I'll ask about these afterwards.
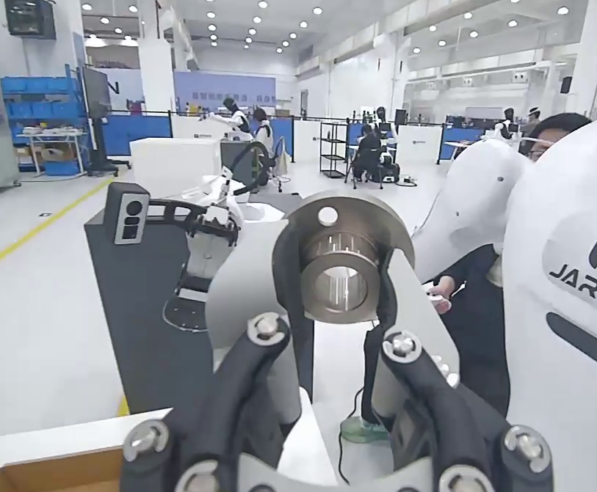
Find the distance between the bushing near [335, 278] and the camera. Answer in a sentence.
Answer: The bushing near [335, 278] appears at a camera distance of 0.14 metres.
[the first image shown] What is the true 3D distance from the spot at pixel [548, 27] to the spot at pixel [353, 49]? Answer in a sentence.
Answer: The spot at pixel [548, 27] and the spot at pixel [353, 49] sit about 3.55 metres from each other.
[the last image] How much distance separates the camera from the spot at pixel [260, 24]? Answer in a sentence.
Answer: The scene depth at the spot at pixel [260, 24] is 7.11 metres.
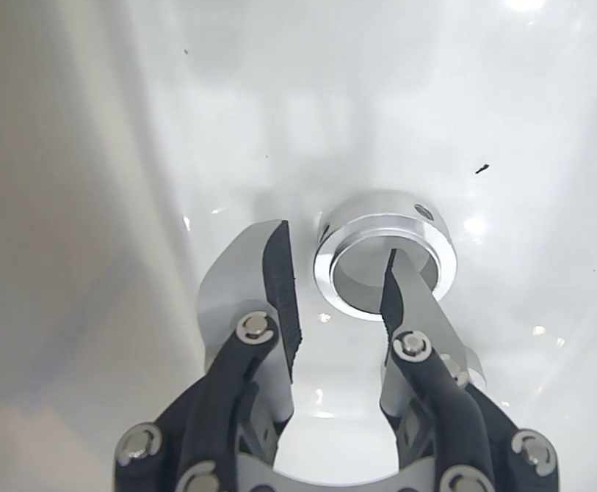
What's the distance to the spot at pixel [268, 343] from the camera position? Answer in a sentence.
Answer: The photo places the spot at pixel [268, 343] at a depth of 0.09 metres.
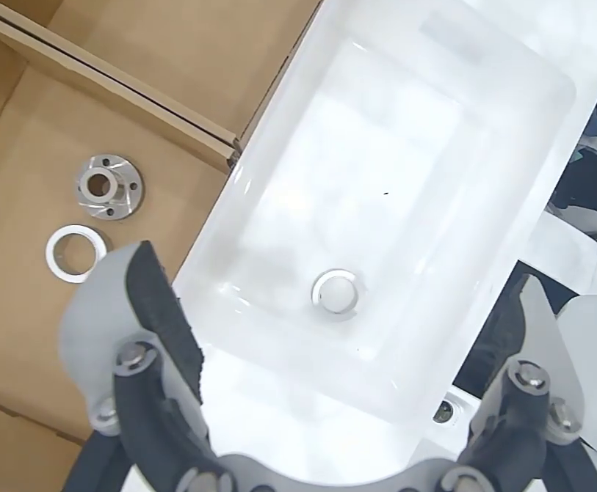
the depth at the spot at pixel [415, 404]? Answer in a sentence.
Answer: Relative to the camera, the spot at pixel [415, 404] sits at a depth of 0.25 metres.
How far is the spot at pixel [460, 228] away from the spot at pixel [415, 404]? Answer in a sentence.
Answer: A straight line from the spot at pixel [460, 228] to the spot at pixel [415, 404] would be 0.18 metres long.
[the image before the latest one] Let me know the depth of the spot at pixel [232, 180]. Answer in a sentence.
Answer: The distance between the camera and the spot at pixel [232, 180] comes out to 0.12 metres.
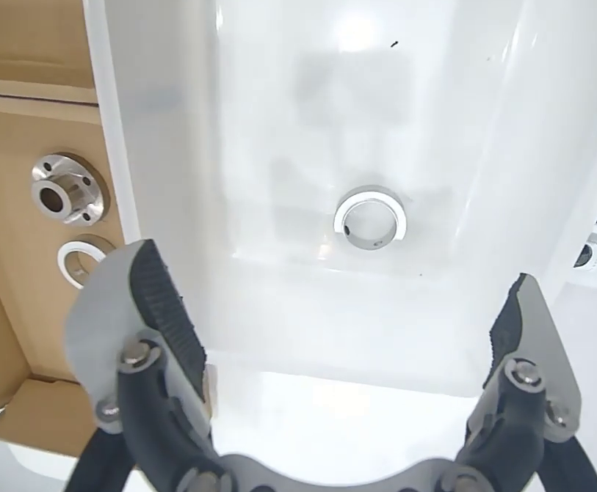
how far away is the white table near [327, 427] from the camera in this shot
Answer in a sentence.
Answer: In this image, the depth of the white table near [327, 427] is roughly 0.37 metres.
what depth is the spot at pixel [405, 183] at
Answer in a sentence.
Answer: By my estimate, the spot at pixel [405, 183] is 0.23 metres from the camera.
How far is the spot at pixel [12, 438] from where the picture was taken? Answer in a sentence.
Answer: The distance between the camera and the spot at pixel [12, 438] comes out to 0.35 metres.
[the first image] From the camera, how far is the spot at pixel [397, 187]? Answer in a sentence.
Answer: The spot at pixel [397, 187] appears at a camera distance of 5.93 metres.
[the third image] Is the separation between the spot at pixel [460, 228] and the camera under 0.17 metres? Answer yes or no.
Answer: No.
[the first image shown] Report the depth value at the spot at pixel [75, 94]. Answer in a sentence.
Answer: The spot at pixel [75, 94] appears at a camera distance of 5.52 metres.
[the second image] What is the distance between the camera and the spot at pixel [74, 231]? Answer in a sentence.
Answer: The range from the camera to the spot at pixel [74, 231] is 0.11 metres.
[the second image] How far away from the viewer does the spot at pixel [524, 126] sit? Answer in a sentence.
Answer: By my estimate, the spot at pixel [524, 126] is 0.10 metres from the camera.
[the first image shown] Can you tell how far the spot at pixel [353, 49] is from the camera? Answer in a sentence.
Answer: The z-distance from the camera to the spot at pixel [353, 49] is 6.91 metres.
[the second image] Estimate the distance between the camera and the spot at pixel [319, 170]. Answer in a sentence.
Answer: The scene depth at the spot at pixel [319, 170] is 0.12 metres.
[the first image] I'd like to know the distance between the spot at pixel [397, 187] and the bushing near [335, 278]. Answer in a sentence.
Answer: From the spot at pixel [397, 187] to the bushing near [335, 278] it is 6.12 metres.
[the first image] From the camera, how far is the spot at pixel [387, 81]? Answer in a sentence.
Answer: The camera sees the spot at pixel [387, 81] at a depth of 6.98 metres.
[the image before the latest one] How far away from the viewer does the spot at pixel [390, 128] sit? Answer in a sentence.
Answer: The distance between the camera and the spot at pixel [390, 128] comes out to 0.33 metres.
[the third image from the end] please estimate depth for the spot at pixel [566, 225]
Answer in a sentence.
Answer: The spot at pixel [566, 225] appears at a camera distance of 0.12 metres.
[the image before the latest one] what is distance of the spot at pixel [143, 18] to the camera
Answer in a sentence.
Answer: The distance from the camera to the spot at pixel [143, 18] is 0.32 metres.
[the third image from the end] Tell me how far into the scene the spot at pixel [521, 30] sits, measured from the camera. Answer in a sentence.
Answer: The distance between the lens and the spot at pixel [521, 30] is 0.09 metres.
